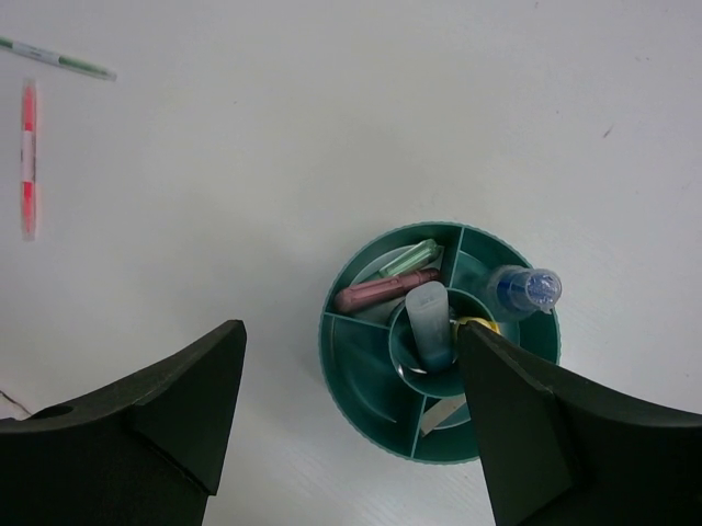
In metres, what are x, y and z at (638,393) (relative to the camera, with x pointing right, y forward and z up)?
(0.226, 0.345, -0.102)

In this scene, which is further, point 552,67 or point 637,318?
point 552,67

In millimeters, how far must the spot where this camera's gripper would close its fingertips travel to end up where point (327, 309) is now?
123

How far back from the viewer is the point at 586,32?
1.258ft

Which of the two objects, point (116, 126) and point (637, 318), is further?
point (116, 126)

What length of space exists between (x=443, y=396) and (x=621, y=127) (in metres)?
0.299

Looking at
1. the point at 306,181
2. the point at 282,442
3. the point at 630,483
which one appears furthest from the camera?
the point at 306,181

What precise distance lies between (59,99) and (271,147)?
208 millimetres

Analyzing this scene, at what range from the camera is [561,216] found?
14.36 inches

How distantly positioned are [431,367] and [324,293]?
0.122 m

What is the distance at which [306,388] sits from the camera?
14.03 inches

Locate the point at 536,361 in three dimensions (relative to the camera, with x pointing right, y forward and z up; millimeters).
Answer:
(44, 106, -23)

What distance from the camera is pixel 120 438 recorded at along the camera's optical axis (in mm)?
71

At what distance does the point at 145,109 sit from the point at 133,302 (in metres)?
0.178

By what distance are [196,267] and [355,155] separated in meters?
0.170

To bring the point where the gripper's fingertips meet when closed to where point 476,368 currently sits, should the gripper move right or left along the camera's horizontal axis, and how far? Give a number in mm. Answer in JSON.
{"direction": "right", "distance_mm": 38}

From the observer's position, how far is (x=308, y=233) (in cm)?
37.2

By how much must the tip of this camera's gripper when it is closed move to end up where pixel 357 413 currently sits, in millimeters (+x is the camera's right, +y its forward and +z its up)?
(2, 135, -74)

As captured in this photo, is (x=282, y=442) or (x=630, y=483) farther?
(x=282, y=442)

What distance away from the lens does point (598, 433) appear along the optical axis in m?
0.065

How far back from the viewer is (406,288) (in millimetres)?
306

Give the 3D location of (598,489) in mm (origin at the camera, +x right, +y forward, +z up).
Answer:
(37, 65, -34)

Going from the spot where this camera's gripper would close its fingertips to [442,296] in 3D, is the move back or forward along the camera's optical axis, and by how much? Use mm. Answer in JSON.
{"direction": "forward", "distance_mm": 81}

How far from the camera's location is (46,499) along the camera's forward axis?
0.056 m

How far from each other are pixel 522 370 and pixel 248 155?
0.339m

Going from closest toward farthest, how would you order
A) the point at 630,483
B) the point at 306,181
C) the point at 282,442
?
the point at 630,483 → the point at 282,442 → the point at 306,181

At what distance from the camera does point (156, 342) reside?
0.366m
